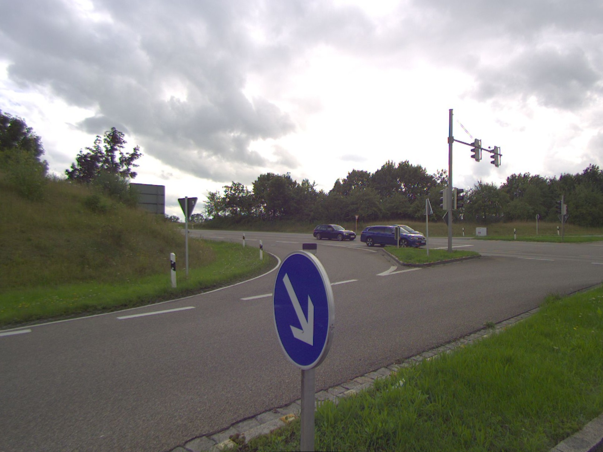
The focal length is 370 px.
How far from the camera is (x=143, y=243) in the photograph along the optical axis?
16980mm

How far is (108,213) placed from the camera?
1777 centimetres

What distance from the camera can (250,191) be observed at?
3164 inches

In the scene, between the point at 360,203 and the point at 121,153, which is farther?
the point at 360,203

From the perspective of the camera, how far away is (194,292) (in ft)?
33.5

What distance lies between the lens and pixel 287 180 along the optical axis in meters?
77.9

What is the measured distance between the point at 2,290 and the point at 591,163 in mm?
85488

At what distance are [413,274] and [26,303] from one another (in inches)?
418

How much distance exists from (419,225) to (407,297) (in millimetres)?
47265

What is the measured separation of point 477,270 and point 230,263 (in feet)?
33.9

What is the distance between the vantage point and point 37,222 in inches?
536

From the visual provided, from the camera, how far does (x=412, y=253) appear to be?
17473 mm

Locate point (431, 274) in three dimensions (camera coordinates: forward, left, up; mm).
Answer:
(12215, -4343, -1546)

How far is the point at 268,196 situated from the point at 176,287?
6176cm

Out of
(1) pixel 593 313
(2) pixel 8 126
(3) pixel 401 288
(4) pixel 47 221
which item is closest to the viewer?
(1) pixel 593 313

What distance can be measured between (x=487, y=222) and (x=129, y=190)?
4824cm

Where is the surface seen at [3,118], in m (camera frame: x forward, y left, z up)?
(37.79, 29.45, 10.27)

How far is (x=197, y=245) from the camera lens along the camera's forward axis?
73.1 ft

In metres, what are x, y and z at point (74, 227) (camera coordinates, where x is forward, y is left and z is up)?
(14.59, 8.74, -0.06)

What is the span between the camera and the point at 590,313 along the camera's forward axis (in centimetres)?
561

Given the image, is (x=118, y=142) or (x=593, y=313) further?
(x=118, y=142)

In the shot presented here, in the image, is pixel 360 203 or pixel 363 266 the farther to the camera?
pixel 360 203

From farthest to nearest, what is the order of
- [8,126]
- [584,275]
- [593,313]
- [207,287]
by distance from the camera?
[8,126] → [584,275] → [207,287] → [593,313]
